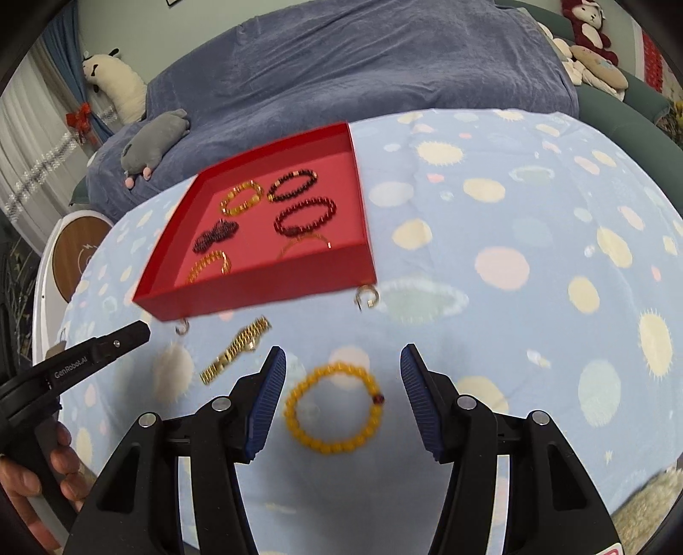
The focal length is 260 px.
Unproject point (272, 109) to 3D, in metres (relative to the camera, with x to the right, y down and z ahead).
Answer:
(-0.258, -0.652, 0.790)

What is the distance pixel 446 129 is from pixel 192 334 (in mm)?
439

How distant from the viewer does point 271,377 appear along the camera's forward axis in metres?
0.095

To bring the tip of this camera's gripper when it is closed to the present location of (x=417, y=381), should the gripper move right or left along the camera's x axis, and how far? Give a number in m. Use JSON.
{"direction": "right", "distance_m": 0.028}

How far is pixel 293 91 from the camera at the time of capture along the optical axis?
0.860 m

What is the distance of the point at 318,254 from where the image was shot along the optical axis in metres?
0.174

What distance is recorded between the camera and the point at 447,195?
0.247 m

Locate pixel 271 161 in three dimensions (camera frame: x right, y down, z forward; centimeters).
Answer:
(-10.5, -18.5, 34.6)

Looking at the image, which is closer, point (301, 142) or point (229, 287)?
point (229, 287)

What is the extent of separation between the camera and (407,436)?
0.456 feet

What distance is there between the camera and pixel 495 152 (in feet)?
0.911

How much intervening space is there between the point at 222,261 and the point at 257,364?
139 millimetres

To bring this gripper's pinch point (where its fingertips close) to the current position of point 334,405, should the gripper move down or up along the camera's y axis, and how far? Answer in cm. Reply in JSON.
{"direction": "down", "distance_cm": 4.1}

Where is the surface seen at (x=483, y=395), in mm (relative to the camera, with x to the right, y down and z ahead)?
(88, 67, 139)

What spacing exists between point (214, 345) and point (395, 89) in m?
0.899

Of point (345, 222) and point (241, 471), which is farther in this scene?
point (345, 222)

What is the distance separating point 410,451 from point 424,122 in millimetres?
441

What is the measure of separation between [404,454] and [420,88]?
3.160ft

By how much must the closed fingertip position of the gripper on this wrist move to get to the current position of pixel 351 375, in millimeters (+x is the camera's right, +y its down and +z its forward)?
(5, 22, 41)

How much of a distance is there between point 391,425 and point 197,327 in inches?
7.71

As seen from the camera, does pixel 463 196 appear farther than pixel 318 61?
No

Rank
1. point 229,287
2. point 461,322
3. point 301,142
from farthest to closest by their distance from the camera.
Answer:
1. point 301,142
2. point 229,287
3. point 461,322

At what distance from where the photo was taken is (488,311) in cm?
16.9

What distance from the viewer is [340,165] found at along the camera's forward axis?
0.325 meters

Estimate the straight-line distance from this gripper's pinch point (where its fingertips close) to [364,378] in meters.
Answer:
0.045

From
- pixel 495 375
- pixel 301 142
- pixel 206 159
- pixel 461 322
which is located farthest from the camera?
pixel 206 159

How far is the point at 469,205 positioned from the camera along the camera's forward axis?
23.3cm
